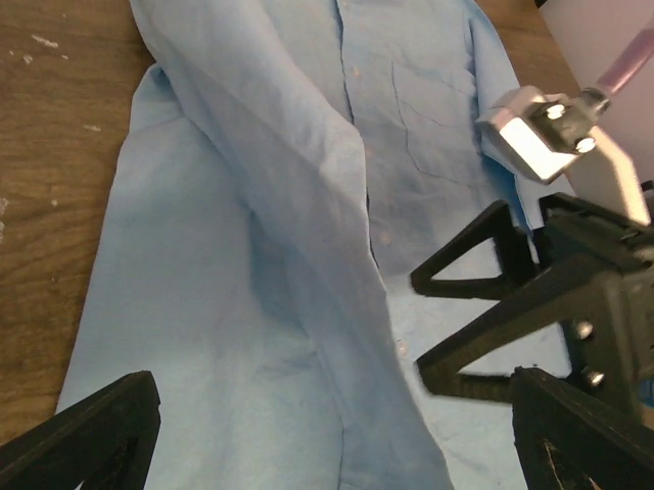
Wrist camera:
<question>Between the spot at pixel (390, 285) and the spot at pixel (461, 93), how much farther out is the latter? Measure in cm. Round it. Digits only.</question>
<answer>15</answer>
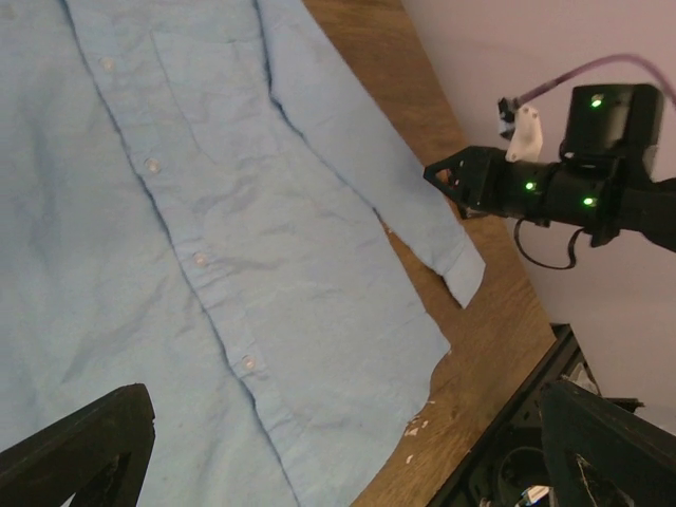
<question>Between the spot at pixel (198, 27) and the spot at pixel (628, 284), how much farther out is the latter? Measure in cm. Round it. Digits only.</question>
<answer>25</answer>
